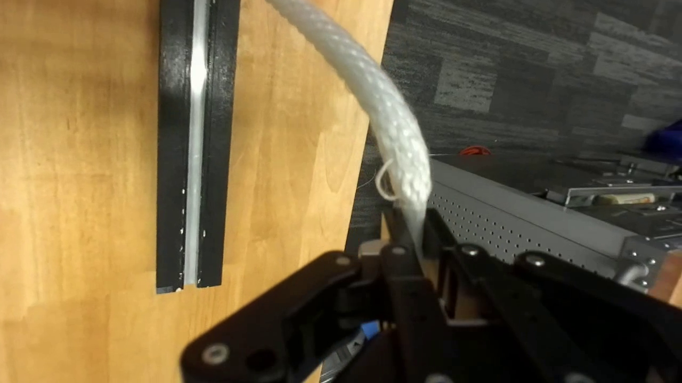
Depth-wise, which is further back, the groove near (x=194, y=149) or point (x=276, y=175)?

point (x=276, y=175)

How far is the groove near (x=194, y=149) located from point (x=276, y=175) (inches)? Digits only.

5.0

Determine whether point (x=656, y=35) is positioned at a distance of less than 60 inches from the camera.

no

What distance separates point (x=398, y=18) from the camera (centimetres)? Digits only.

133.8

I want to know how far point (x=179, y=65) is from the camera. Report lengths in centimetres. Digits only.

35.8

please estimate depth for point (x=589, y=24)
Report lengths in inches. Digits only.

70.3

